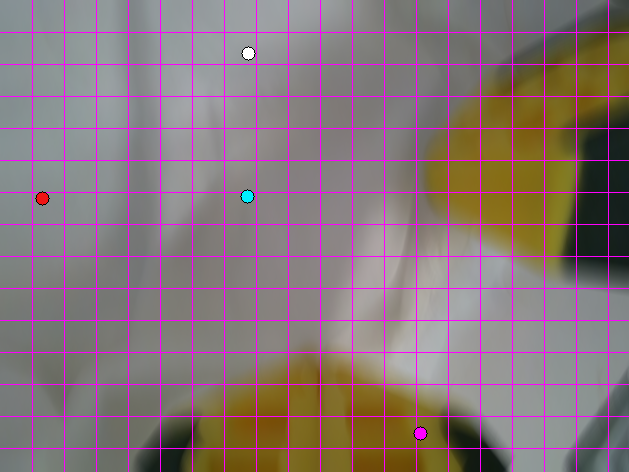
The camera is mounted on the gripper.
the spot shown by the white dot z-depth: 19.8 centimetres
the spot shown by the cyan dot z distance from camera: 18.3 centimetres
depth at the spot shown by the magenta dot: 6.0 centimetres
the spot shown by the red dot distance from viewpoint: 15.6 centimetres
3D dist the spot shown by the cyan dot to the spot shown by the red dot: 8.3 centimetres
